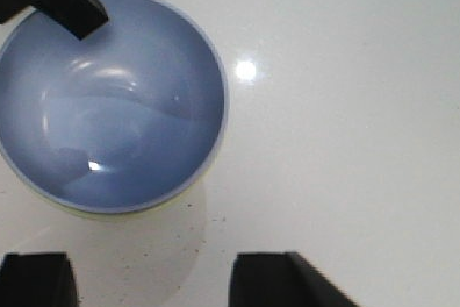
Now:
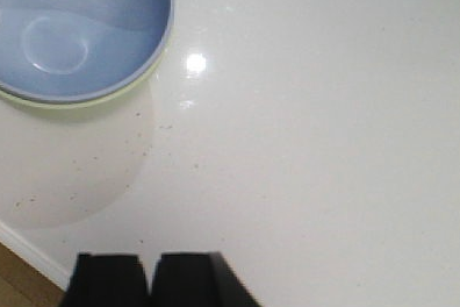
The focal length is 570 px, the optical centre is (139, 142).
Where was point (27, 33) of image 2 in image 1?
[74, 123]
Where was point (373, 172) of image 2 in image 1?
[448, 273]
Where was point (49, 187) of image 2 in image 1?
[98, 288]
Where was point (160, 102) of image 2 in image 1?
[213, 192]
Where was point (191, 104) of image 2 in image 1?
[245, 193]
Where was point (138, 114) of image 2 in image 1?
[190, 205]
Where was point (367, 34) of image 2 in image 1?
[438, 112]
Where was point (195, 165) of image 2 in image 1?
hidden
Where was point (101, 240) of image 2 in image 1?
out of view
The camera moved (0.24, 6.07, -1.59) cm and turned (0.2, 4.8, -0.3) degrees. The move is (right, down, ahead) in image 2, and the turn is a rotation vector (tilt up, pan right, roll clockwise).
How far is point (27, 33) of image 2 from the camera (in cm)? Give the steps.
In image 1: (74, 123)
Lens distortion: small
Corrected for the turn = (74, 123) rotated by (-0.2, -4.8, 0.3) degrees = (25, 124)
Shift in y = 124 - 33 = 91 px
Pixels from centre = 124 - 142 = -18 px
Depth = (focal length * move down - pixels from centre * move ahead) / shift = (570 * 6.07 - (-18) * (-1.59)) / 91 = (3459.9 - 28.62) / 91 = 3431.28 / 91 = 37.7 cm
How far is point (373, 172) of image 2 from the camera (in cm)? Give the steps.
In image 1: (448, 273)
Lens distortion: small
Corrected for the turn = (448, 273) rotated by (-0.2, -4.8, 0.3) degrees = (388, 271)
Shift in y = 271 - 172 = 99 px
Pixels from centre = 271 - 142 = 129 px
Depth = (focal length * move down - pixels from centre * move ahead) / shift = (570 * 6.07 - 129 * (-1.59)) / 99 = (3459.9 - (-205.11)) / 99 = 3665.01 / 99 = 37.0 cm
